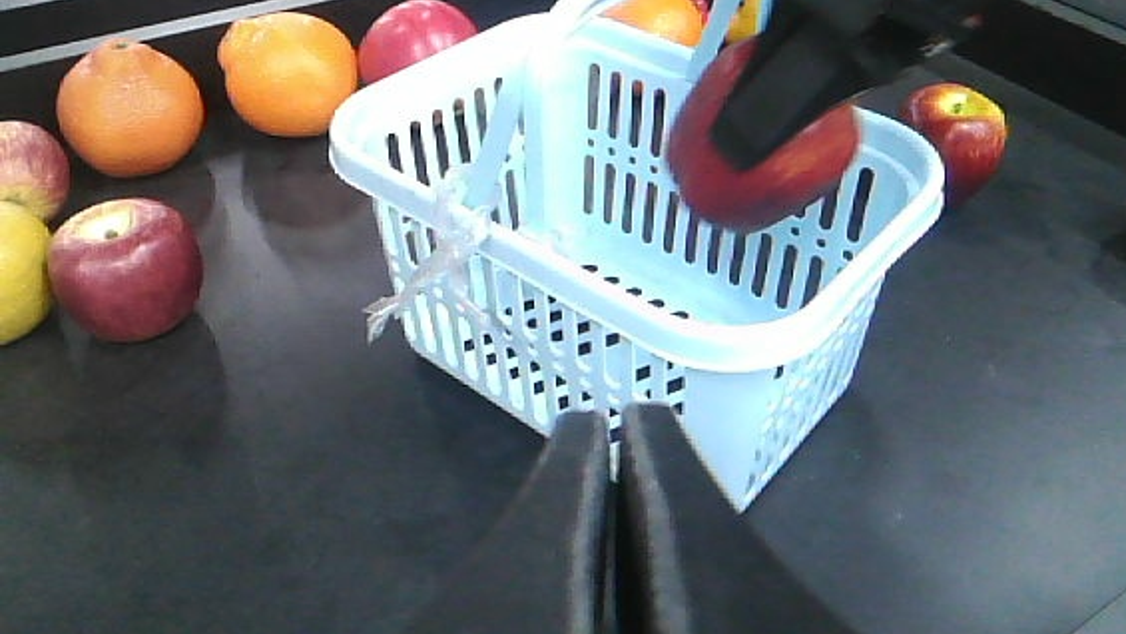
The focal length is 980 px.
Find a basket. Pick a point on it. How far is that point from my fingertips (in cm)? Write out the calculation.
Where the fingertips would meet: pixel (616, 475), depth ≈ 12.0 cm
Basket: pixel (555, 278), depth ≈ 40.9 cm
Forward = object depth - fingertip depth = 40.9 - 12.0 = 28.9 cm
Right of the fingertips ≈ -2.5 cm
Down from the fingertips ≈ -1.0 cm
Total distance = √(forward² + right² + down²) = √(28.9² + (-2.5)² + (-1.0)²) = 29.0 cm
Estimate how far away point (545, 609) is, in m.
0.07
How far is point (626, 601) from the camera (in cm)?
10.1
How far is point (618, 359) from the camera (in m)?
0.44
